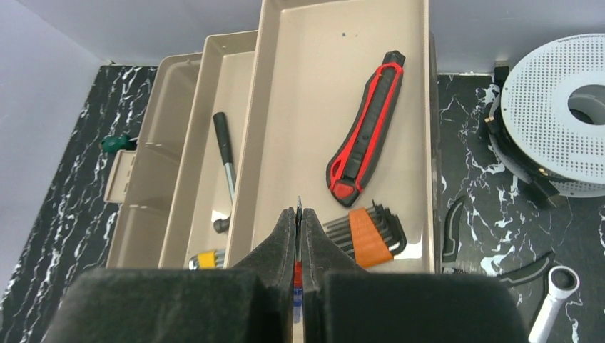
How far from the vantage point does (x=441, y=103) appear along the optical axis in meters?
0.487

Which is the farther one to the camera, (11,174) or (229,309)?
(11,174)

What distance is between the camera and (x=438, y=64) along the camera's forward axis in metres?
0.497

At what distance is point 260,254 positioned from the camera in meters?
0.090

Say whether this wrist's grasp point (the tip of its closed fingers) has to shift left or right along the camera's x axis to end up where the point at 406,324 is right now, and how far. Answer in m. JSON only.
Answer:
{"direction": "right", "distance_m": 0.018}

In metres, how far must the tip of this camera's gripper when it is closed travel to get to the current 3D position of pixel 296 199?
0.152

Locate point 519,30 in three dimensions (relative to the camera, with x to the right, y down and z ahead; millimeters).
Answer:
(287, -191, 406)

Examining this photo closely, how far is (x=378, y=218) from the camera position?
266 millimetres

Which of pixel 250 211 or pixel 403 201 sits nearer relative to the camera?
pixel 403 201

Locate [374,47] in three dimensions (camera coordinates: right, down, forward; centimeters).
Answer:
(7.5, -13.3, 32.2)

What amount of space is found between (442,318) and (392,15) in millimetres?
358

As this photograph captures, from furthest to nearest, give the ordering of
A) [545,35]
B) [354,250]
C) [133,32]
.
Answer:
[133,32]
[545,35]
[354,250]

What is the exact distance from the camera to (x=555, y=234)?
395 mm

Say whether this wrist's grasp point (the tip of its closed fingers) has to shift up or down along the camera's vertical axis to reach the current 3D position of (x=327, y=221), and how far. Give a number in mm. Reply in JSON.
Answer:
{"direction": "down", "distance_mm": 25}

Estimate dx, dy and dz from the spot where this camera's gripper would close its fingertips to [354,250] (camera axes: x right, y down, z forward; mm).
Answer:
(52, 47, 114)

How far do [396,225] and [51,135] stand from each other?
2.589ft

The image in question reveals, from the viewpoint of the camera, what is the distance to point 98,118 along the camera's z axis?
698 mm

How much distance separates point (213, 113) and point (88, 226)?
398 mm

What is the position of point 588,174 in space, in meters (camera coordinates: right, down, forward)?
(0.324, 0.000, 0.347)

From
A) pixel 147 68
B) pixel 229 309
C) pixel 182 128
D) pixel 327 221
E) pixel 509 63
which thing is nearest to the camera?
pixel 229 309

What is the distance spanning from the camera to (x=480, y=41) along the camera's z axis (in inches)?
17.31

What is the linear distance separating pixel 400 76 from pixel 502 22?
22.6 cm

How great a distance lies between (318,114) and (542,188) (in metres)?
0.305

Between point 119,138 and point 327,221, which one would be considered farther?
point 119,138

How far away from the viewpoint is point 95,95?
28.54 inches

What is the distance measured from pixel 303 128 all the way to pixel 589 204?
0.387 meters

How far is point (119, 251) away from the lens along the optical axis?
0.451m
